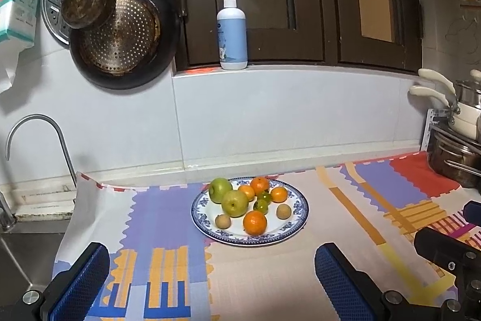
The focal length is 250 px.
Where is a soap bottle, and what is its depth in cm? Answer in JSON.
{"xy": [231, 19], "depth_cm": 42.8}
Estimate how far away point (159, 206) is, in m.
0.506
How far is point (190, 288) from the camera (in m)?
0.319
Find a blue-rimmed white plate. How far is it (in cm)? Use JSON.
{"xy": [204, 210], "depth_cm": 47.1}
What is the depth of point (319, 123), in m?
0.539
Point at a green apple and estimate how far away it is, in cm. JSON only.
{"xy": [220, 186], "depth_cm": 47.7}
